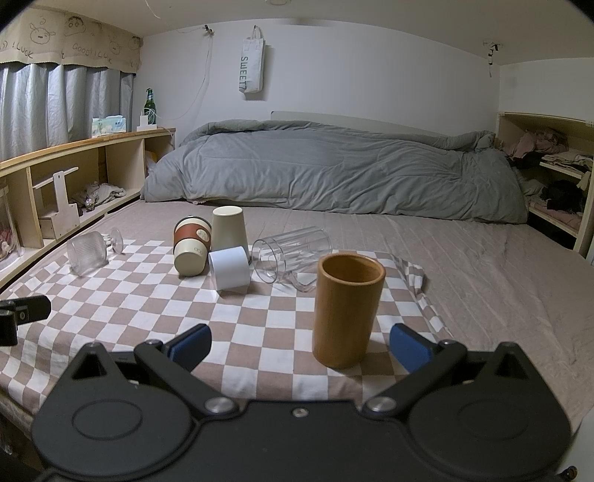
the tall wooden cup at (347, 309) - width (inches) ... 2.5
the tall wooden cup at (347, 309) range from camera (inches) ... 10.4
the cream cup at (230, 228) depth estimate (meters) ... 0.473
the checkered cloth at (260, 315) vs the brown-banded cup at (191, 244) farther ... brown-banded cup
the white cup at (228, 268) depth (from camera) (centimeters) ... 40.9
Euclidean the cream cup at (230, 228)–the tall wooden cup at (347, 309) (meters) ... 0.288
